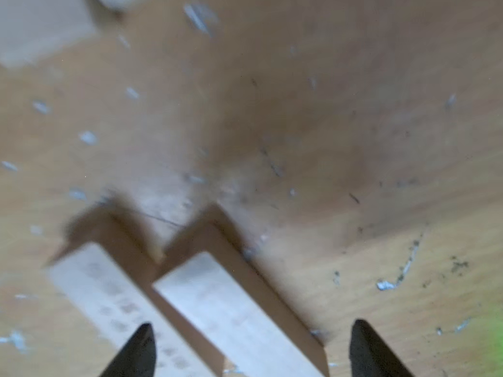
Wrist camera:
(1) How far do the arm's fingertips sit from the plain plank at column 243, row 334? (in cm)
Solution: around 1.6 centimeters
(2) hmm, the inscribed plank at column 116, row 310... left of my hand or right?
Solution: left
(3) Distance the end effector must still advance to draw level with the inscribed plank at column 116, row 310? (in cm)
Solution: around 1.4 centimeters
